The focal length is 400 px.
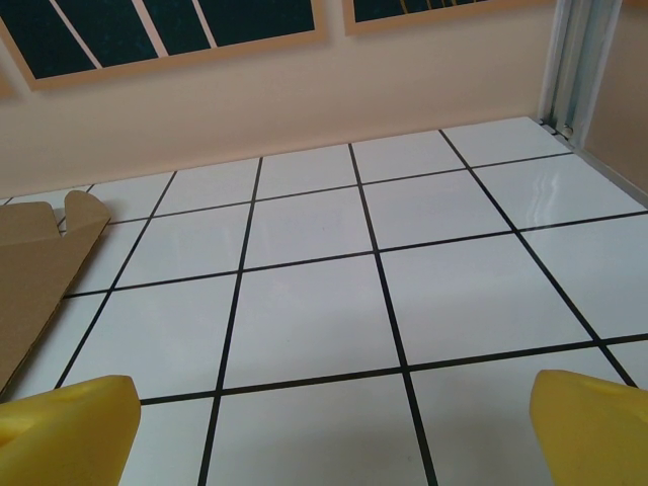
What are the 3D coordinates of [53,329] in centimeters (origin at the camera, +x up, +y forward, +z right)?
(-5.7, 27.2, -18.6)

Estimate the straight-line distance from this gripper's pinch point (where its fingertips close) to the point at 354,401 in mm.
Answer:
113

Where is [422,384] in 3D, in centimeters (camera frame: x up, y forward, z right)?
(-6.8, 19.9, 4.9)

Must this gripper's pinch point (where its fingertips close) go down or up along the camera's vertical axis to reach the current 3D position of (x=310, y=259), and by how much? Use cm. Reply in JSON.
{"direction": "up", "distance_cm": 2.5}

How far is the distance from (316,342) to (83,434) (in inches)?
6.35

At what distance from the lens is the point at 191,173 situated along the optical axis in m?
0.445

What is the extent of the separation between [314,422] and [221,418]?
48 mm

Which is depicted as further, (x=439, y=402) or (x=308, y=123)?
(x=308, y=123)

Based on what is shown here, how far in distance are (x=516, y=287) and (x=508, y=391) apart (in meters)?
0.074

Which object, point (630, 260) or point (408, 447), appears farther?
point (630, 260)

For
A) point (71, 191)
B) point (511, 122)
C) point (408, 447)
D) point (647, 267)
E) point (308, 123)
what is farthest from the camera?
point (308, 123)

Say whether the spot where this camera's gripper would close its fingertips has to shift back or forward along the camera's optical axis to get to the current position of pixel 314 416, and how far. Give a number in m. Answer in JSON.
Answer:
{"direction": "forward", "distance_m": 0.101}

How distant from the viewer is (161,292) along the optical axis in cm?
28.7

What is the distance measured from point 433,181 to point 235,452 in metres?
0.266

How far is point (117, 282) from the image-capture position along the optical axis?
304 millimetres

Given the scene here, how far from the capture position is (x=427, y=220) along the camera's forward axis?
309mm

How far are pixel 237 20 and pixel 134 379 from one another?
1.168 feet

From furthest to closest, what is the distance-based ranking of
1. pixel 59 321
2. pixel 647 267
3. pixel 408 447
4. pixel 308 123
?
1. pixel 308 123
2. pixel 59 321
3. pixel 647 267
4. pixel 408 447

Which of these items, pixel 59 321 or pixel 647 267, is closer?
pixel 647 267

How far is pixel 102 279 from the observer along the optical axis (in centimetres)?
30.9

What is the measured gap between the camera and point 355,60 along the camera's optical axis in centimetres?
43.3

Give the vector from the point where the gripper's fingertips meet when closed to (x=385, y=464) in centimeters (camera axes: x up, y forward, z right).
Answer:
(-5.9, 7.8, 2.4)

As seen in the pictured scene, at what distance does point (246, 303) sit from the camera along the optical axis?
26.5cm

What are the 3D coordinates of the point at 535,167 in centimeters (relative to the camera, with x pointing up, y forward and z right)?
(6.9, 34.6, 18.4)

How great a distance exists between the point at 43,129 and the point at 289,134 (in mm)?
285

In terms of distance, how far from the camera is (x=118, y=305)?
0.928 feet

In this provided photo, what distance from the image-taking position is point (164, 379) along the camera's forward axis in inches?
8.85
